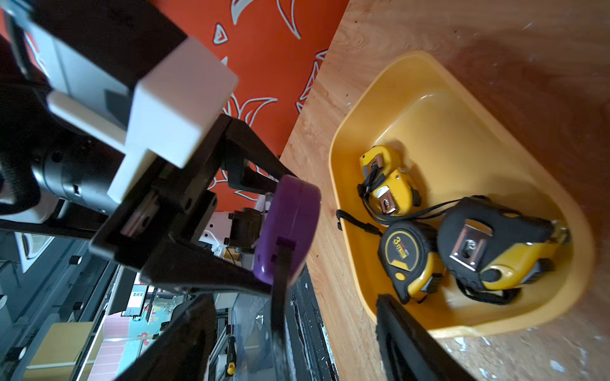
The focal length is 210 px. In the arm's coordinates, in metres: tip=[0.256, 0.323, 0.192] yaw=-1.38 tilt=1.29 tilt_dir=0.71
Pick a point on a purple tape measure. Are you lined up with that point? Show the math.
Purple tape measure: pixel (291, 223)
Spot straight below the gripper: (488, 314)
Gap right in the picture ≈ -0.004 m
Gap up in the picture ≈ 0.038 m
Picture right, in the arm's axes = (cos(yaw), sin(yaw)) = (cos(-1.38), sin(-1.38)) = (0.190, -0.982)
Picture up, in the arm's axes = (-sin(yaw), cos(yaw)) = (0.982, 0.190)
Move = gap right × picture right + gap up × picture up = -0.004 × (0.190, -0.982) + 0.038 × (0.982, 0.190) = (0.037, 0.011) m
Target = tip + move = (0.256, 0.323) + (0.037, 0.011) = (0.293, 0.334) m
Distance to move = √(0.037² + 0.011²) = 0.039 m
Lined up (within 0.02 m)? 0.039 ≥ 0.02, so no
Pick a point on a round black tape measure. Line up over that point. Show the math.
Round black tape measure: pixel (410, 258)
Spot straight below the gripper: (488, 314)
Gap right in the picture ≈ -0.033 m
Gap up in the picture ≈ 0.043 m
Picture right, in the arm's axes = (cos(yaw), sin(yaw)) = (cos(-1.38), sin(-1.38)) = (0.190, -0.982)
Picture up, in the arm's axes = (-sin(yaw), cos(yaw)) = (0.982, 0.190)
Move = gap right × picture right + gap up × picture up = -0.033 × (0.190, -0.982) + 0.043 × (0.982, 0.190) = (0.036, 0.041) m
Target = tip + move = (0.256, 0.323) + (0.036, 0.041) = (0.292, 0.364) m
Distance to move = √(0.036² + 0.041²) = 0.055 m
Lined up already (within 0.02 m)? 0.055 ≥ 0.02, so no
